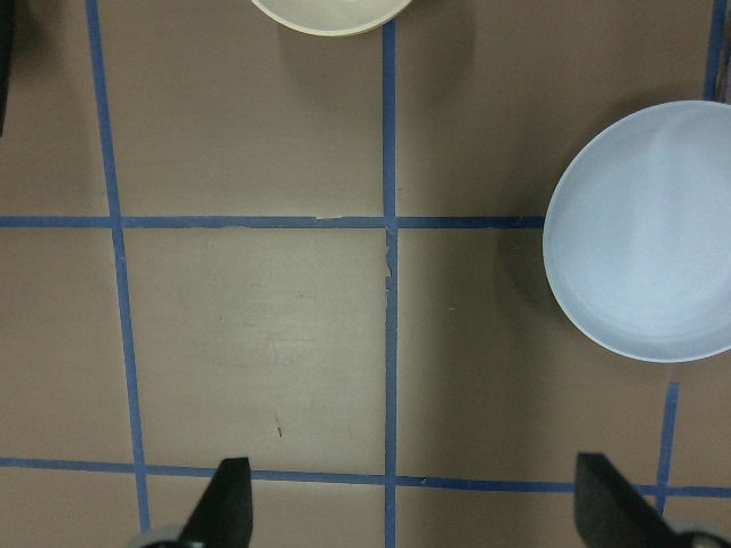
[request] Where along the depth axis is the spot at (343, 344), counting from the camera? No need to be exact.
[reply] Approx. 48 cm.
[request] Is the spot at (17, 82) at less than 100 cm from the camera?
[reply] Yes.
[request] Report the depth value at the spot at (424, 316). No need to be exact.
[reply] Approx. 47 cm.
